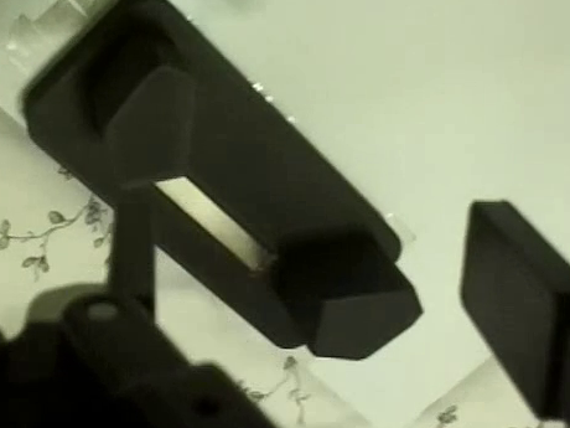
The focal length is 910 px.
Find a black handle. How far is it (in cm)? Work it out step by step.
Pixel: (222, 182)
Endpoints: (72, 42), (381, 345)
Span in the image = √((381 - 72)² + (345 - 42)²) = 433 px
Physical span ≈ 14.8 cm
Distance = focal length × physical span / span in the image = 910 × 14.8 / 433 = 31.1 cm
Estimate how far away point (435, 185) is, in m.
0.35
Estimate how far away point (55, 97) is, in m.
0.29
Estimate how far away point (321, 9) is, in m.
0.31
